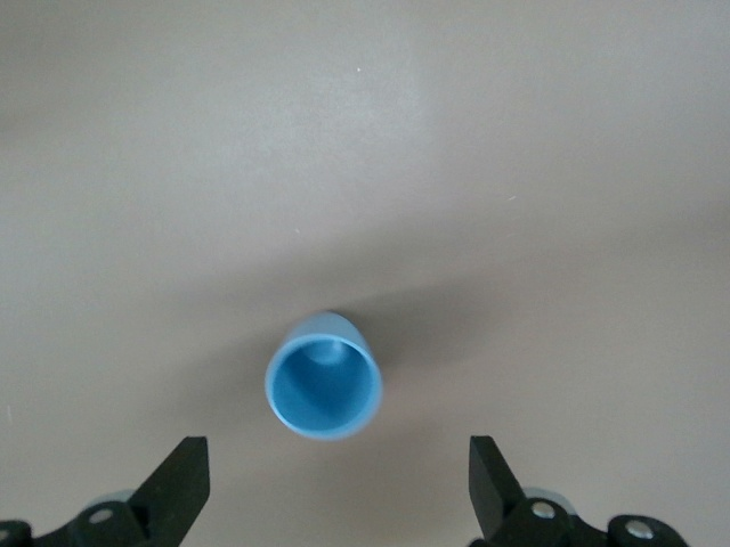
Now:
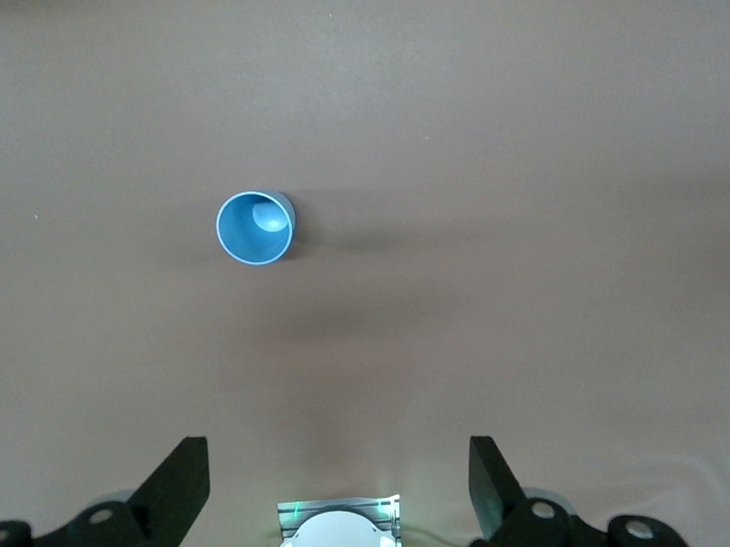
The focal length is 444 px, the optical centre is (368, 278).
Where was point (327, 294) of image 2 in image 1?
[415, 425]
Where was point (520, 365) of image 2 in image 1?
[678, 457]
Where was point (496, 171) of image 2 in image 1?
[606, 222]
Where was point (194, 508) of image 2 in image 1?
on the gripper
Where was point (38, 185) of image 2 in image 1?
[2, 369]
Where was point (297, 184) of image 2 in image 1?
[351, 294]
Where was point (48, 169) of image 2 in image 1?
[13, 346]
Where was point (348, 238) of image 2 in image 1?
[430, 349]
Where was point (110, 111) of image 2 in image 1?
[85, 252]
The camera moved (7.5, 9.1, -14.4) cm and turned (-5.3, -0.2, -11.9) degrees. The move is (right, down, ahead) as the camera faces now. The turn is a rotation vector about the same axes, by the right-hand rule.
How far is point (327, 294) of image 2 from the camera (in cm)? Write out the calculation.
Same point in image 1: (415, 425)
Lens distortion: small
With the camera's turn undone = (415, 425) rotated by (5.3, 0.2, 11.9) degrees = (389, 387)
Parallax in y = 387 - 294 = 93 px
Pixels from centre = 387 - 278 = 109 px
Depth = (focal length * move down - pixels from centre * move ahead) / parallax = (444 * 9.1 - 109 * (-14.4)) / 93 = (4040.4 - (-1569.6)) / 93 = 5610 / 93 = 60.3 cm
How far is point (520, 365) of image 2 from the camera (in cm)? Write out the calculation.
Same point in image 1: (678, 457)
Lens distortion: small
With the camera's turn undone = (678, 457) rotated by (5.3, 0.2, 11.9) degrees = (631, 469)
Parallax in x = 631 - 520 = 111 px
Pixels from centre = 631 - 368 = 263 px
Depth = (focal length * move right - pixels from centre * move ahead) / parallax = (444 * 7.5 - 263 * (-14.4)) / 111 = (3330 - (-3787.2)) / 111 = 7117.2 / 111 = 64.1 cm
